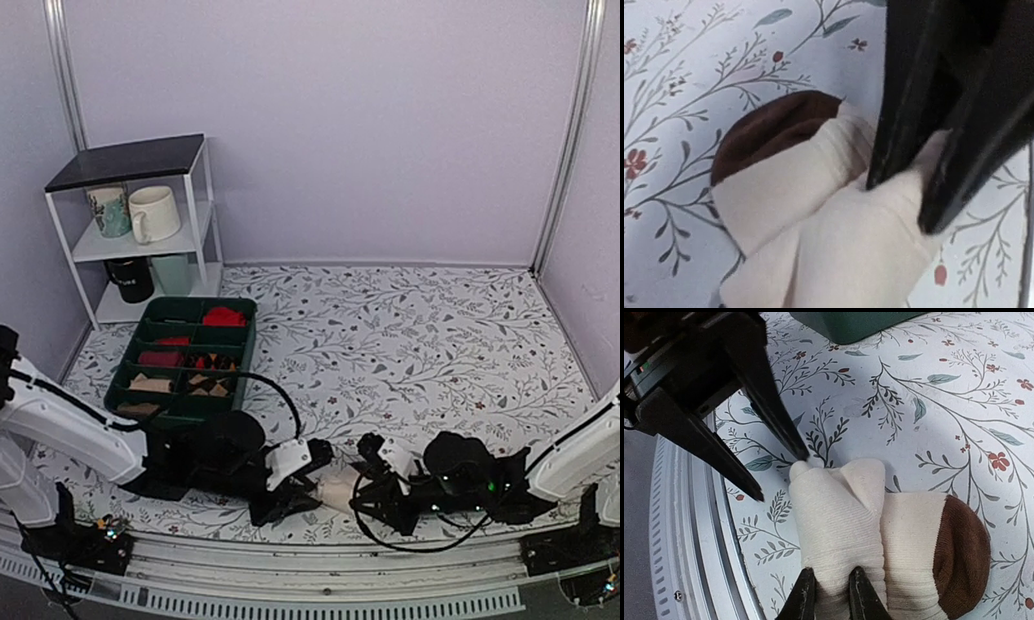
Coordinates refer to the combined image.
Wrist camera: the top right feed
Comparing how far pixel (x=755, y=191) and the socks seen at (x=828, y=246) are from the camera, the nearer is the socks seen at (x=828, y=246).
The distance between the lens and pixel (x=1017, y=79) is 0.08 meters.
Checking pixel (x=876, y=45) against pixel (x=793, y=146), the farther from the camera turns out to be pixel (x=876, y=45).
Relative to the camera, pixel (x=957, y=10) sits at a depth of 0.10 meters.
